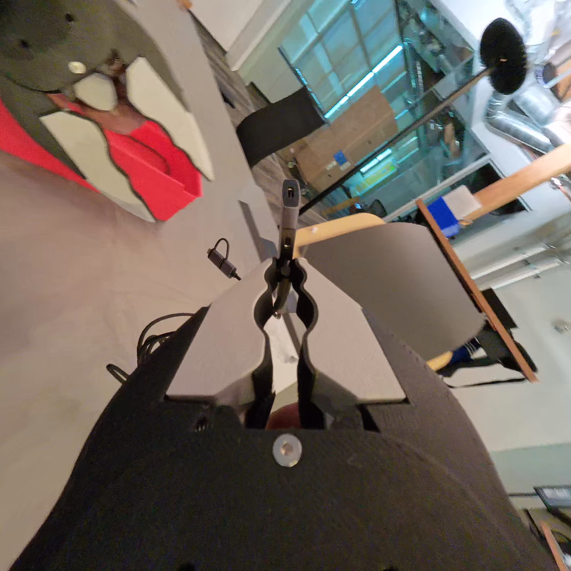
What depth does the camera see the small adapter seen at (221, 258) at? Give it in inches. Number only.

9.6

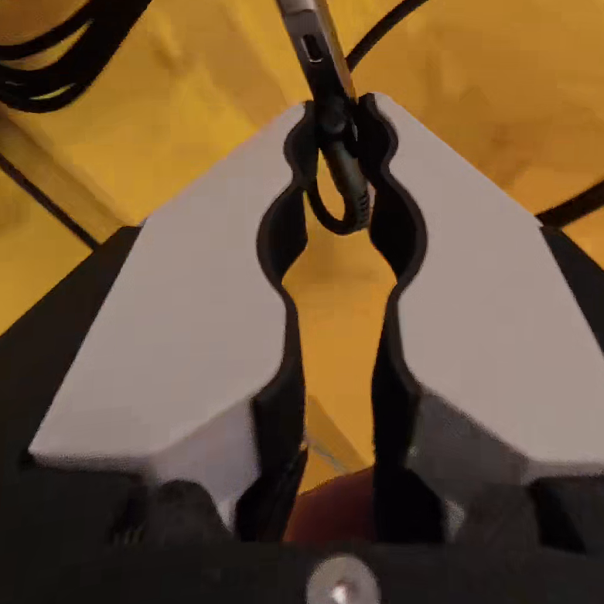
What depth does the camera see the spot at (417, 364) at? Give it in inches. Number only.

3.0

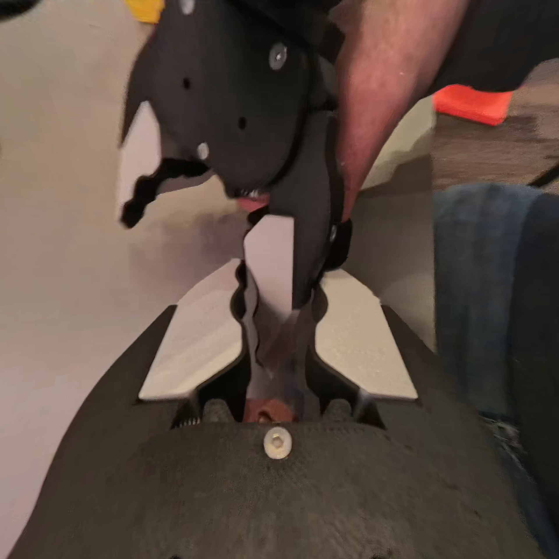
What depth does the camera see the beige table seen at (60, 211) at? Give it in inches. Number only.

8.2

